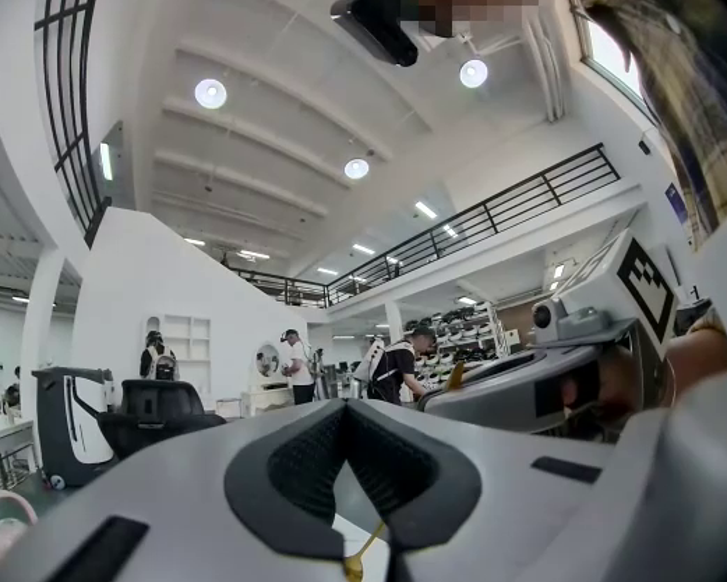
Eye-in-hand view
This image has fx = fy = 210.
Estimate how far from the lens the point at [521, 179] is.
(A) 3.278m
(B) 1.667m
(A) 3.278m

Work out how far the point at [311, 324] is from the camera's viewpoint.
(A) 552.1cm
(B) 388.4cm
(A) 552.1cm

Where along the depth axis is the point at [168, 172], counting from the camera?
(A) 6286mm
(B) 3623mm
(B) 3623mm

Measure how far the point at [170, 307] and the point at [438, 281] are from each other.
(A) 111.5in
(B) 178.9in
(B) 178.9in

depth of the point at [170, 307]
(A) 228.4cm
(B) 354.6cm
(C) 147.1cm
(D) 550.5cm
(A) 228.4cm

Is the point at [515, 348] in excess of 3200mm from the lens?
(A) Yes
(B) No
(A) Yes

